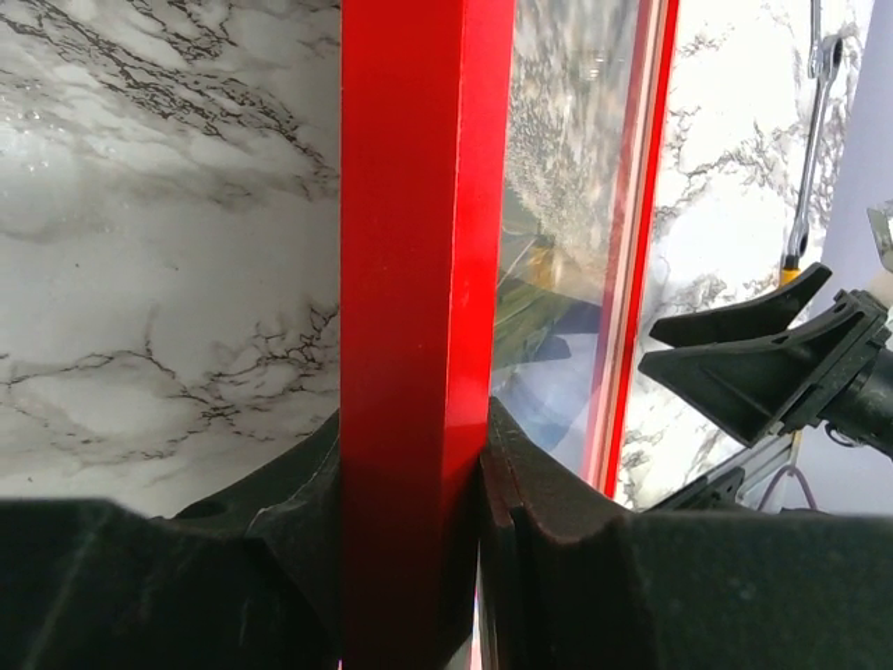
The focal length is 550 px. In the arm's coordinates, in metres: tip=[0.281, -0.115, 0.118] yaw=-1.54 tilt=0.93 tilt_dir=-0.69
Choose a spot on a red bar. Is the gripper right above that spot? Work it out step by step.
Red bar: at (423, 63)
Spot straight below the gripper: (267, 344)
Gap right in the picture ≈ -0.035 m (as if seen from straight overhead; perspective puts the point's pixel right of the landing spot)
Gap up in the picture ≈ 0.073 m
Picture right, in the arm's axes = (cos(yaw), sin(yaw)) = (cos(-1.54), sin(-1.54)) = (0.031, -1.000)
Picture up, in the arm's axes = (-sin(yaw), cos(yaw)) = (1.000, 0.031)
Move = gap right × picture right + gap up × picture up = -0.035 × (0.031, -1.000) + 0.073 × (1.000, 0.031) = (0.072, 0.037) m
Goal = tip + move = (0.281, -0.115) + (0.072, 0.037) = (0.353, -0.078) m
Length of the move = √(0.072² + 0.037²) = 0.081 m
Lined up (within 0.02 m)? 0.081 ≥ 0.02, so no
